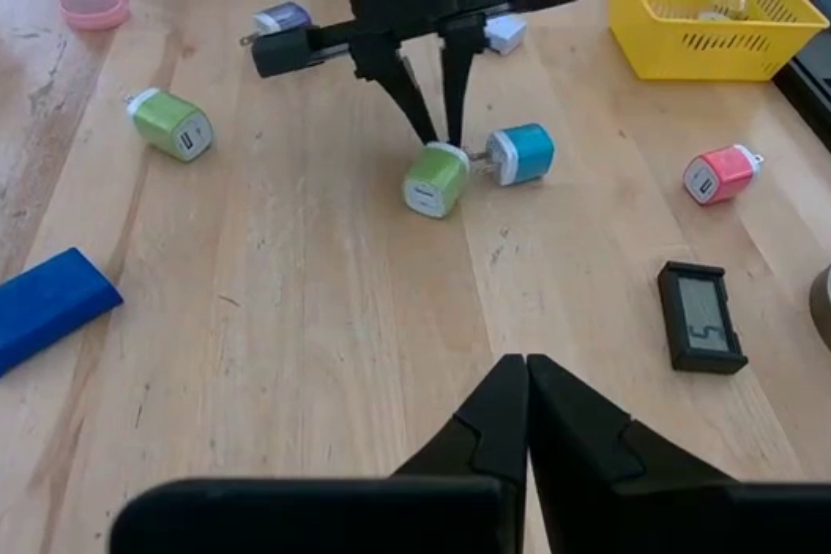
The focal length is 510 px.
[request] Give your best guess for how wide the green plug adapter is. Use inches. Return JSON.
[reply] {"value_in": 1.2}
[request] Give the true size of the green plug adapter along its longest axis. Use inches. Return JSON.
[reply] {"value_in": 1.7}
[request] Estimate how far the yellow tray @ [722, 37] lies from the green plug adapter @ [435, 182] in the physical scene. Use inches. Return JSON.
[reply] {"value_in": 10.9}
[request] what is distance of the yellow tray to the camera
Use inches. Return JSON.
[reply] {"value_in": 15.7}
